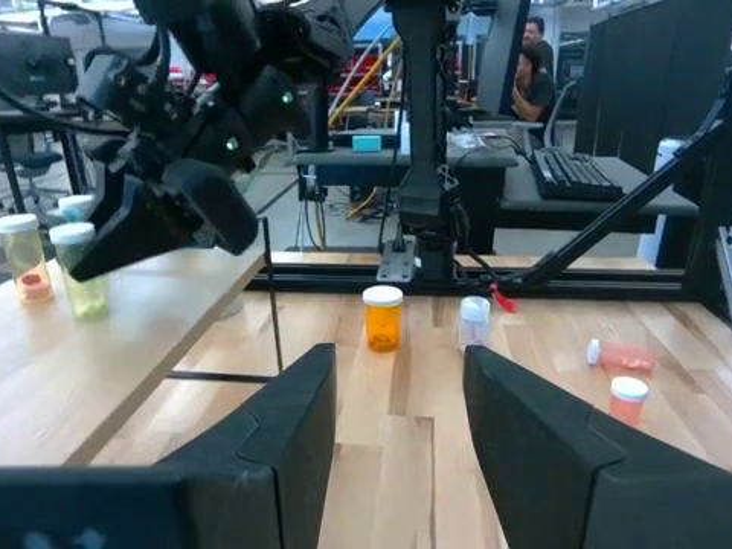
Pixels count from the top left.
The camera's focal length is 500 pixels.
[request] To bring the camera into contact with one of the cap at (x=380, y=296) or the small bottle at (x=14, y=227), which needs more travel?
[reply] the cap
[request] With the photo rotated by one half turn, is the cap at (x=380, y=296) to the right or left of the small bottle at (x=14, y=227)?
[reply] left
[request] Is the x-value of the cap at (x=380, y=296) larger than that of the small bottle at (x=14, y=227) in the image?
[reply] yes
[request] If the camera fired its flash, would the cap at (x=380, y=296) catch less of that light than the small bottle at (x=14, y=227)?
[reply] yes
